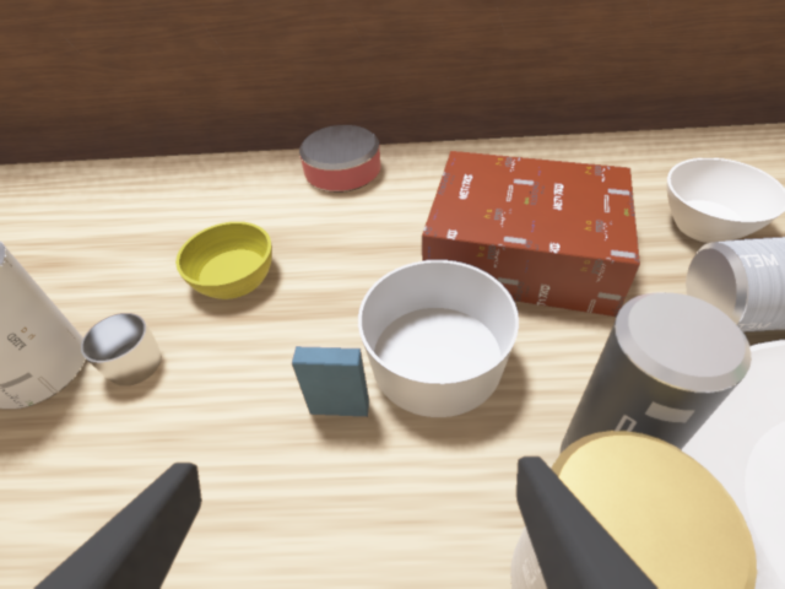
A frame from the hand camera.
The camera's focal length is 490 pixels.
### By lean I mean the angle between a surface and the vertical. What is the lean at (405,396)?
6°

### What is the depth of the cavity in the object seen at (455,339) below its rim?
4.7cm

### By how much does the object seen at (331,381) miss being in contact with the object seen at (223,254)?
11.5cm

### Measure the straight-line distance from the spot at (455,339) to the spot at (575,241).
11.5cm

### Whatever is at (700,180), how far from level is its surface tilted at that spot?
63°

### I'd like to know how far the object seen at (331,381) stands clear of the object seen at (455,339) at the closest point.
0.7cm

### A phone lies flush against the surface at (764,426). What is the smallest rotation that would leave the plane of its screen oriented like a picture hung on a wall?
73°

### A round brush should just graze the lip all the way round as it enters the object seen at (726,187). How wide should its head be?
8.9cm

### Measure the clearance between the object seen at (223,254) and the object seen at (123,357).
4.7cm

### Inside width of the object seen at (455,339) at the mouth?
10.3cm

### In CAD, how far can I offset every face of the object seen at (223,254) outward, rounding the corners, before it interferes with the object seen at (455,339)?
10.9cm

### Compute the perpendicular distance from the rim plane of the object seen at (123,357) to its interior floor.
3.0cm

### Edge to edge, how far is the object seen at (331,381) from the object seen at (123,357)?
12.4cm

